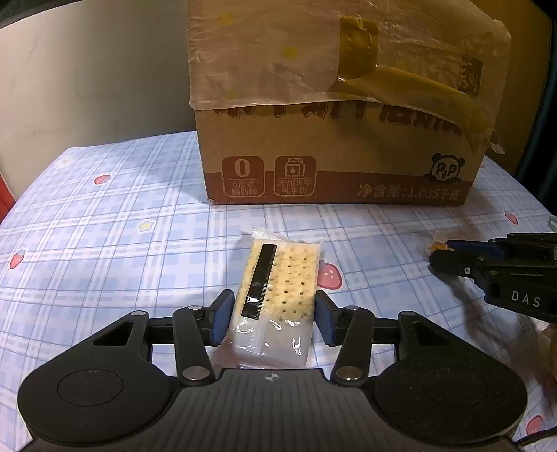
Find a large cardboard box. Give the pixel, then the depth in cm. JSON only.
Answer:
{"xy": [334, 146], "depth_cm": 20.3}

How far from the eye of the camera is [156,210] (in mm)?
245

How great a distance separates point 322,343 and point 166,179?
252mm

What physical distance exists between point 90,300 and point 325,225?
21.0cm

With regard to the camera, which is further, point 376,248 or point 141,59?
point 141,59

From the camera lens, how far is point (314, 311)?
0.139 m

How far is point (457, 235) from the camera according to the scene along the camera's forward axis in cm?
21.9

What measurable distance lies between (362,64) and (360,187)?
0.378 ft

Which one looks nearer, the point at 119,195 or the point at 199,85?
the point at 199,85

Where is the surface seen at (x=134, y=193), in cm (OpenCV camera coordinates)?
(-16.2, -4.7, 26.9)

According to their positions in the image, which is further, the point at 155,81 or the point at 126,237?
the point at 155,81

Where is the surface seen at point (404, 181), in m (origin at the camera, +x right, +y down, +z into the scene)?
(0.127, -0.051, 0.228)

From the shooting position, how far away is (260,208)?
0.245 meters

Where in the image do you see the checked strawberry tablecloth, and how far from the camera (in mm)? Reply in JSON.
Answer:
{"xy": [121, 226], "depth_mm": 227}

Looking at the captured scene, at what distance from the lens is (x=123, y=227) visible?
0.741 ft

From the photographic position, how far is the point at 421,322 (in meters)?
0.081

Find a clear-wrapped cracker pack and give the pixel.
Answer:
[278, 295]

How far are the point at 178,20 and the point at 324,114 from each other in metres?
1.386

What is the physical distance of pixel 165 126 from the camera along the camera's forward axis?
1223mm

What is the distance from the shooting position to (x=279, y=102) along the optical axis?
0.171 meters
